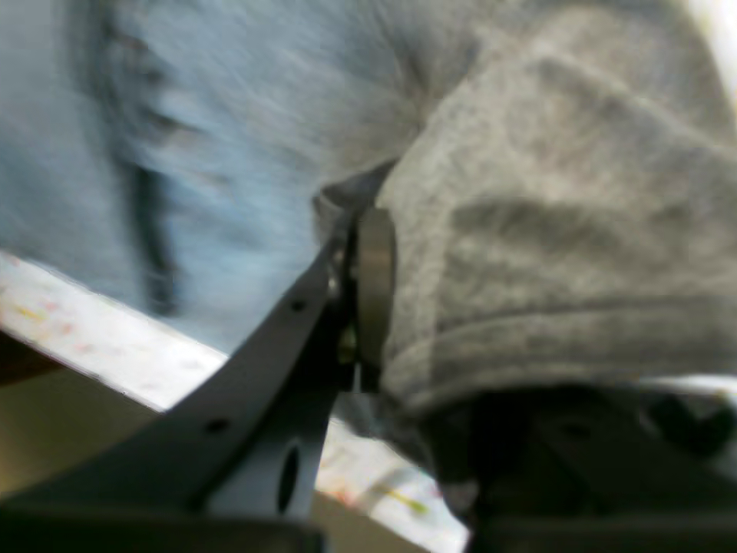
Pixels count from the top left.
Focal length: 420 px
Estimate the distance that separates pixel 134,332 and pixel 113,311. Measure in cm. 2.3
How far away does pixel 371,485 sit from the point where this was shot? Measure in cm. 23.4
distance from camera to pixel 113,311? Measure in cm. 29.5
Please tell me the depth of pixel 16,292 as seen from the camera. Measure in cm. 34.1
